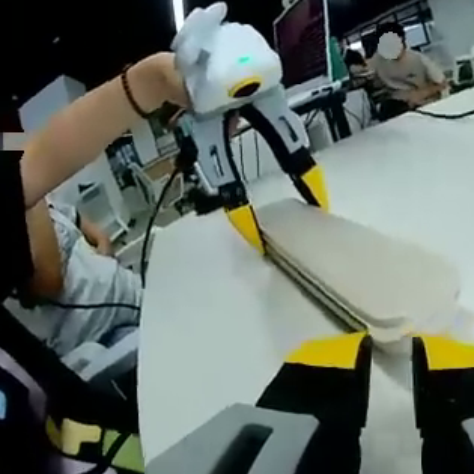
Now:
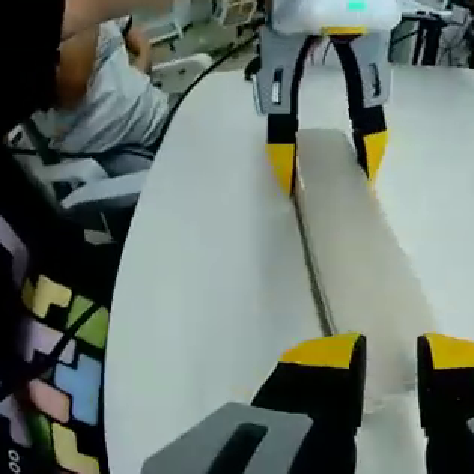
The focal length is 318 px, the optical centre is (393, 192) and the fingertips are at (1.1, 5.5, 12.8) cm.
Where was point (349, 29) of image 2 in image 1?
[247, 80]
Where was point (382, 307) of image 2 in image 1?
[390, 273]
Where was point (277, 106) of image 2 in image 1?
[222, 176]
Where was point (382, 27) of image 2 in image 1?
[274, 80]
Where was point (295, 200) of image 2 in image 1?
[271, 257]
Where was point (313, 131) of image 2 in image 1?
[266, 206]
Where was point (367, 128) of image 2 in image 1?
[301, 169]
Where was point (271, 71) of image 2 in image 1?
[206, 149]
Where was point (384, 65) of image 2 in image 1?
[292, 117]
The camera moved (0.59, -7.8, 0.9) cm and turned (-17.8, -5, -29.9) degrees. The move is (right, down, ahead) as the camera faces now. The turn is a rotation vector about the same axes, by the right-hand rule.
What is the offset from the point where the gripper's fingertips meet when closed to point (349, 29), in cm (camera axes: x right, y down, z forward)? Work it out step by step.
Match in image 1: (247, 80)
Lens distortion: too large to triangulate
Depth ≈ 15.1 cm
Right of the camera ≈ -2.3 cm
Down from the camera ≈ -8.6 cm
Offset = (right, down, depth) − fingertips = (-2.3, -8.6, 15.1) − (1.1, 5.5, 12.8) = (-3.4, -14.1, 2.3) cm
Would the fingertips close on that exact spot? no
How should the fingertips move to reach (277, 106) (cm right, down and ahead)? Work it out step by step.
Match in image 1: (222, 176)
Lens distortion: significant, but it mostly cancels in the depth
Corrected for the turn = (222, 176) rotated by (17.8, 5, 29.9) degrees = (298, -6)
Parallax in y = -6 − 106 = -112 px
Pixels from centre = -6 − 192 = -198 px
Depth = (focal length × move down − pixels from centre × move ahead) ÷ parallax = (318 × (-7.8) − (-198) × 0.9) ÷ (-112) = (-2480.4 − (-178.2)) ÷ (-112) = -2302.2 ÷ (-112) = 20.6 cm
Right of the camera ≈ -8.1 cm
Down from the camera ≈ -6.0 cm
Offset = (right, down, depth) − fingertips = (-8.1, -6.0, 20.6) − (1.1, 5.5, 12.8) = (-9.2, -11.5, 7.8) cm
Would the fingertips close on that exact spot? no
